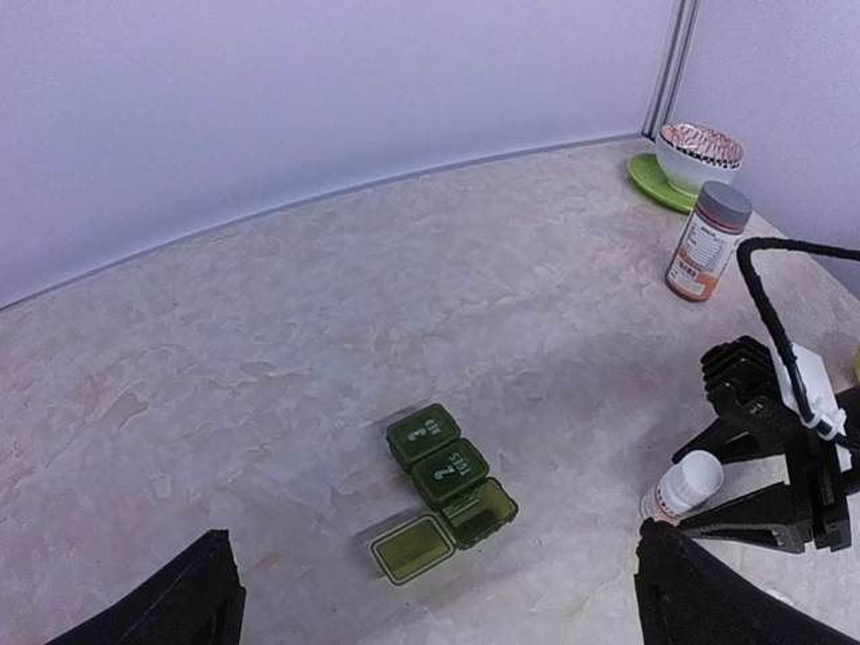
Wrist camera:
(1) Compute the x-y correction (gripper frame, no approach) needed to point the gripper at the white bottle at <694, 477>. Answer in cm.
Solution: Right 14.5 centimetres and down 9.0 centimetres
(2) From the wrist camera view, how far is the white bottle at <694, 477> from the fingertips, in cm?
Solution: About 19.9 centimetres
